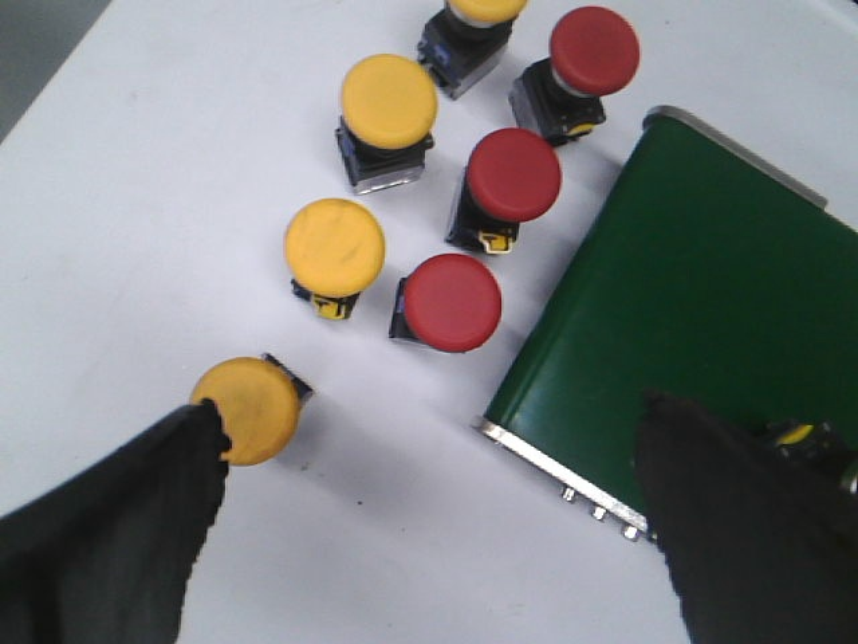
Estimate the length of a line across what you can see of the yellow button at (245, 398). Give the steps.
Actual size ≈ 3.7 cm
Edge pixels: (224, 362), (276, 451)
Size in pixels = √((276 − 224)² + (451 − 362)²) = 103 px
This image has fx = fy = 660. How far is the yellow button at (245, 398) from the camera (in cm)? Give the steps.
Depth = focal length × actual size / size in pixels = 660 × 3.7 / 103 = 23.7 cm
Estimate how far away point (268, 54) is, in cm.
33.2
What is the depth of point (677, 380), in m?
0.26
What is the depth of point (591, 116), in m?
0.30
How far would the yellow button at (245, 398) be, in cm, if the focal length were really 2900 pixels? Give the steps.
Depth = focal length × actual size / size in pixels = 2900 × 3.7 / 103 = 104.2 cm
